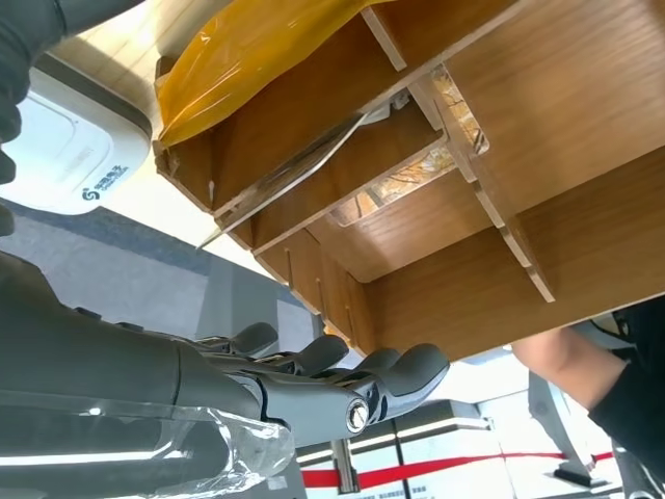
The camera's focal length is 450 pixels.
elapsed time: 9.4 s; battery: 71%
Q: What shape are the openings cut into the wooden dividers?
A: They are long slots with rounded ends.
Q: How far is the box seen at (599, 239) from where the picture was taken? Answer in centimeters. Return JSON.
A: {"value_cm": 21.2}
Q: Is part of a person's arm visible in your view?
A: Yes, a person's arm is visible at the right side.
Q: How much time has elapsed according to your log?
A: 9.4 s
Q: The point at (406, 153) — depth? Answer in centimeters. Return JSON.
A: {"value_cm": 17.2}
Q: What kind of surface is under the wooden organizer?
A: It sits on a pale surface that looks like light wood.
Q: Between the point at (247, 191) and the box seen at (599, 239), what's the distance? Answer in centimeters. Return JSON.
A: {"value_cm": 16.2}
